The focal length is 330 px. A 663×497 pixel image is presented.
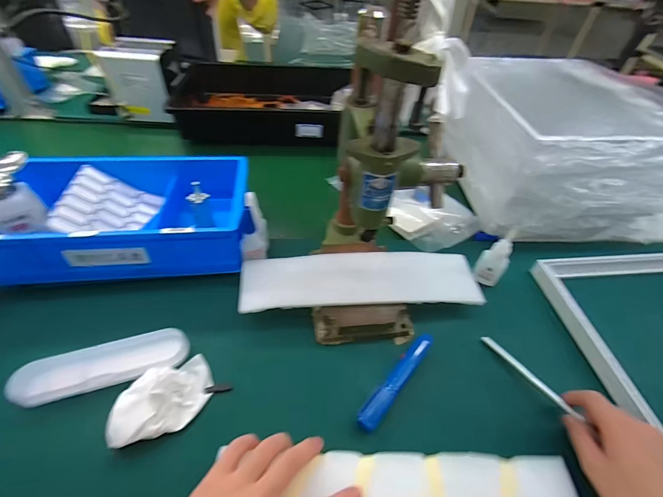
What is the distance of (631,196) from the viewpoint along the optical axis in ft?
1.59

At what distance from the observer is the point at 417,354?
0.41 m

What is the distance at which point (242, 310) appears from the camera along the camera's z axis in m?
0.42

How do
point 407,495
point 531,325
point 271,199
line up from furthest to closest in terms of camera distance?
1. point 271,199
2. point 531,325
3. point 407,495

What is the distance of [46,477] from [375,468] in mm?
464

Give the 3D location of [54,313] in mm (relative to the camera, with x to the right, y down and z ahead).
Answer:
(-388, 92, 468)

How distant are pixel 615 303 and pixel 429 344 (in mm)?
431

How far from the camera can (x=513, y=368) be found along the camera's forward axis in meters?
0.41

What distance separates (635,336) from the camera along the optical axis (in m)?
0.58

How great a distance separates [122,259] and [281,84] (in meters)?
0.64

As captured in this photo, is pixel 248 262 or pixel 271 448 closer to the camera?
pixel 271 448

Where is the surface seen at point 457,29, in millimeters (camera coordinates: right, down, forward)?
(826, -1441, 2191)

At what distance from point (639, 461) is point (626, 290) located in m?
0.40

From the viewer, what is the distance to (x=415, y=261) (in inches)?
19.00

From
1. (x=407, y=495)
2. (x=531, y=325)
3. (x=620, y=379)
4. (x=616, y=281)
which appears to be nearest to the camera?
(x=407, y=495)

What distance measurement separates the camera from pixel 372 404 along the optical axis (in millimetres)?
370

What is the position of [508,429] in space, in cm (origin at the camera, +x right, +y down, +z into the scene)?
(20.2, 20.6, 38.0)

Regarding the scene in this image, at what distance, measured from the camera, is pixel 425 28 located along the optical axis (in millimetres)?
347

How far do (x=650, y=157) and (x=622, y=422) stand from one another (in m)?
0.35

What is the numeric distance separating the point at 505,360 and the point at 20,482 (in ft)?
2.11

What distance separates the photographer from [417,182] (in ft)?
1.17

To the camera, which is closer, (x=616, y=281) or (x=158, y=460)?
(x=158, y=460)

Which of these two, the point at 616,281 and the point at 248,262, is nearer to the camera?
the point at 248,262
